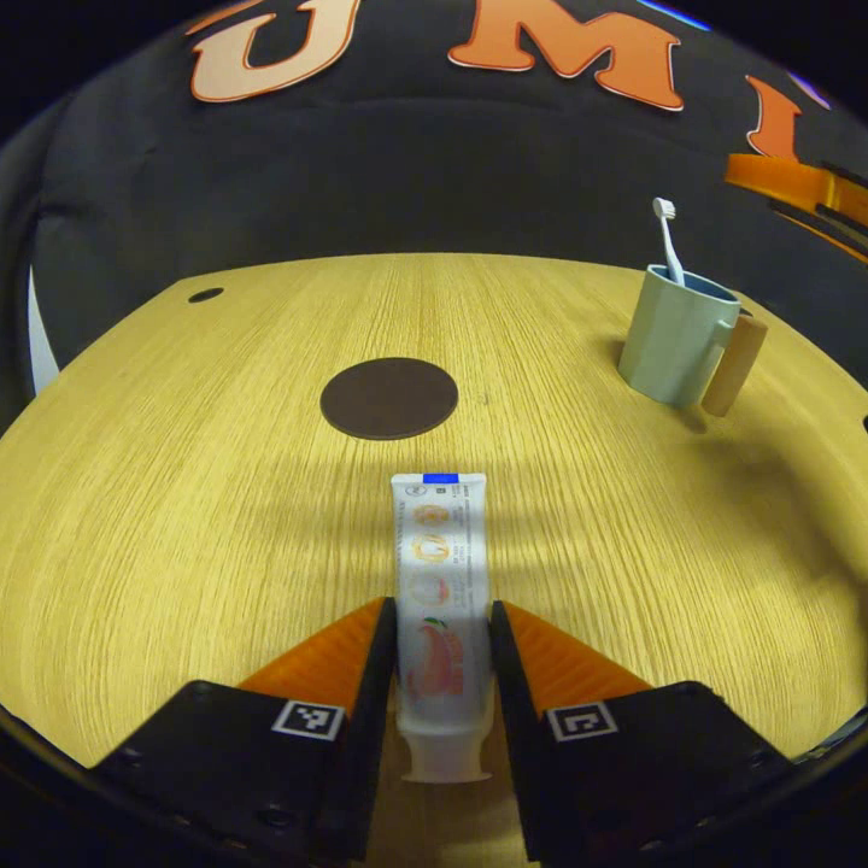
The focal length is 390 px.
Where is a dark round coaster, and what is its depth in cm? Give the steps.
Location: (389, 398)
Opposite edges: (321, 399), (458, 399)
Span in pixels = 458 − 321 = 137 px
True span ≈ 9.8 cm
Distance = focal length × true span / span in pixels = 390 × 9.8 / 137 = 27.9 cm
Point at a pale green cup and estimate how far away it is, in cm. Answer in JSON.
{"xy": [676, 338], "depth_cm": 23.4}
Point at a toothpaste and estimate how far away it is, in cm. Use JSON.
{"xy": [440, 579], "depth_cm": 13.5}
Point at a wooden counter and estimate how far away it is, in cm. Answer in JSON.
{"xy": [154, 506], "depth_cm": 18.6}
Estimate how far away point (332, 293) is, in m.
0.417
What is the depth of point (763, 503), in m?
0.197
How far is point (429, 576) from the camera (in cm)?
13.6
